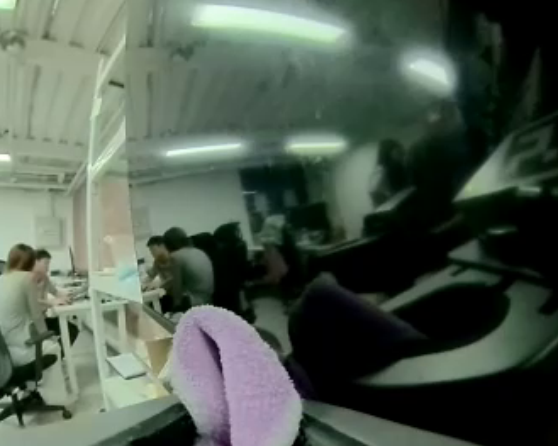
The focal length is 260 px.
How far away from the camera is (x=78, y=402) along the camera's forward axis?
137.0cm

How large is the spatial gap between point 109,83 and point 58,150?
3.365m

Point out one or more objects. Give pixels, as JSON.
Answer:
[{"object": "glossy screen", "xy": [499, 172]}, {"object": "cloth", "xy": [238, 399]}]

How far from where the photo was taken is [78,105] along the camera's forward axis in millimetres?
2445

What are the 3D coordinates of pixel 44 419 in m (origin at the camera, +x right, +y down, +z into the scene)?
(-1.687, 1.419, 1.035)

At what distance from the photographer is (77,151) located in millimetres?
3259

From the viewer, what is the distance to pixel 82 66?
5.667 ft

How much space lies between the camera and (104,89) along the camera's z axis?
927 mm

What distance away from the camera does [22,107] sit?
2048mm

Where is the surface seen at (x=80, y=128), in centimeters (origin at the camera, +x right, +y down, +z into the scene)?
(-268.3, -144.6, 286.9)

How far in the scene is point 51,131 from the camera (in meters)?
2.704

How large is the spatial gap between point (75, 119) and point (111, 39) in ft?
5.054

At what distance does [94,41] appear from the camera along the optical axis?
1687mm
